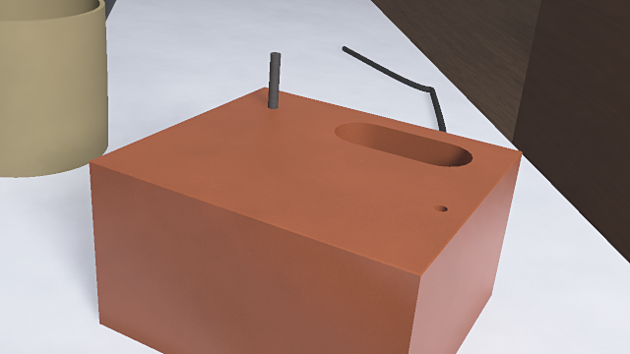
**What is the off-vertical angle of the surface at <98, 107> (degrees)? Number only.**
2

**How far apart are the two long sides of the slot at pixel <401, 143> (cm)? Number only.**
2.6

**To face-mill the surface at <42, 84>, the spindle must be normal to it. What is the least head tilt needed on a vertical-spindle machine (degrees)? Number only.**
89

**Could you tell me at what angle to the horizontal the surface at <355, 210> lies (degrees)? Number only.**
0

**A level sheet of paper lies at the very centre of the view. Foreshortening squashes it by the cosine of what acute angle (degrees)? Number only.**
65

